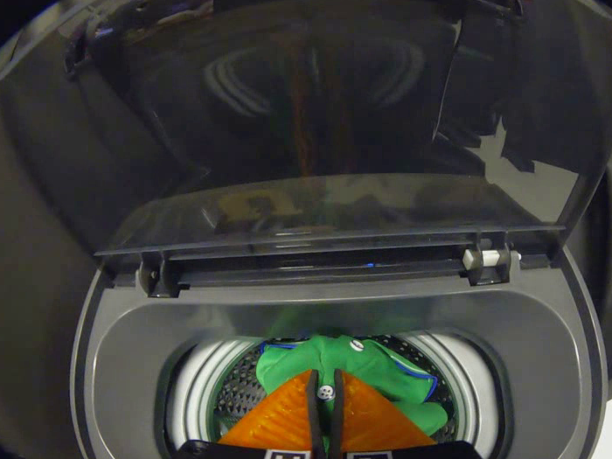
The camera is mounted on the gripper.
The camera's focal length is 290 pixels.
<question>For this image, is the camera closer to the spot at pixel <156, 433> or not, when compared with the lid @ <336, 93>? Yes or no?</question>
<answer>No.</answer>
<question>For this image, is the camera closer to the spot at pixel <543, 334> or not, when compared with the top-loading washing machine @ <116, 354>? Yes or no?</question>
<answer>Yes.</answer>
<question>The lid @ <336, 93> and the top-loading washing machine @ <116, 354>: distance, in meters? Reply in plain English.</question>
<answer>The top-loading washing machine @ <116, 354> lies at a distance from the lid @ <336, 93> of about 0.241 meters.</answer>
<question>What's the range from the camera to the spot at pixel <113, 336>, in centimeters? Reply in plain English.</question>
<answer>In this image, the depth of the spot at pixel <113, 336> is roughly 16.6 centimeters.</answer>
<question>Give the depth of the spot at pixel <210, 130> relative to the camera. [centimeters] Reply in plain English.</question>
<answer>The depth of the spot at pixel <210, 130> is 12.3 centimeters.</answer>
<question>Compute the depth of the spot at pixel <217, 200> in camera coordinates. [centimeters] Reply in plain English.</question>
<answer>The estimated depth of the spot at pixel <217, 200> from the camera is 15.2 centimeters.</answer>
